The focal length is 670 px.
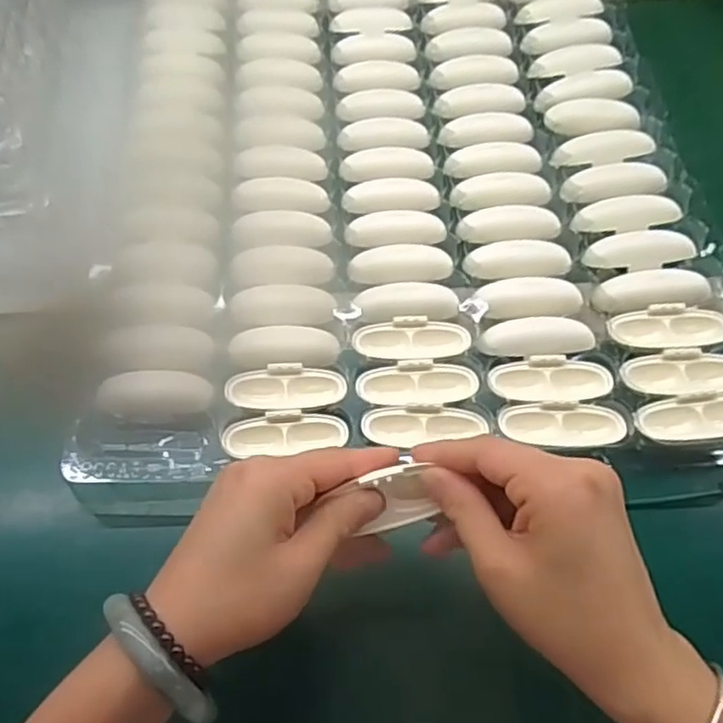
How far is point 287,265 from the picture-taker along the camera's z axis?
43.0cm

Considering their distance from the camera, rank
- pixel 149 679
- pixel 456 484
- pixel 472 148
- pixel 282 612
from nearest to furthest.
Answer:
1. pixel 149 679
2. pixel 282 612
3. pixel 456 484
4. pixel 472 148

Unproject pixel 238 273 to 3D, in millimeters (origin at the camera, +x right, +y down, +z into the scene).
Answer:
(-78, -55, 419)

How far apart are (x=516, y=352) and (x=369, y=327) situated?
0.287ft

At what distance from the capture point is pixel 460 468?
0.950 ft

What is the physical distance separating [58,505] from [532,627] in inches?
10.21

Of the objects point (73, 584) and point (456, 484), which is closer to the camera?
point (456, 484)

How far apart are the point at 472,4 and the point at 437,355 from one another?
0.33 m

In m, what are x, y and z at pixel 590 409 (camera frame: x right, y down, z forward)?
(0.126, 0.028, 0.387)

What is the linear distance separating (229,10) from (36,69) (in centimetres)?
20.4

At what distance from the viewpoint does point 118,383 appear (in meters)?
0.36

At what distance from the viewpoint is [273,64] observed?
52.2cm

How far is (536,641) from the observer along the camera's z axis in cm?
25.9

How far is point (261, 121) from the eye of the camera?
0.49m

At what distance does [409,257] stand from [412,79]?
0.18 m

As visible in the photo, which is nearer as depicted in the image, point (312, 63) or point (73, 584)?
point (73, 584)

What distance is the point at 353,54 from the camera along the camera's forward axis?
0.54 m

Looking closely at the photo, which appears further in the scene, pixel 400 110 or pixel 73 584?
pixel 400 110

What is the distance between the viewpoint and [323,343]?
0.40 metres

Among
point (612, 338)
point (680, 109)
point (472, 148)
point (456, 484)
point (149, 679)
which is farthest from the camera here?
point (680, 109)

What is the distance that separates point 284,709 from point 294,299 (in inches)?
9.13

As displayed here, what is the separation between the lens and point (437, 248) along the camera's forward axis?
1.457ft

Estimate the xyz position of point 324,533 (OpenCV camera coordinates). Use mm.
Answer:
(-16, 74, 282)
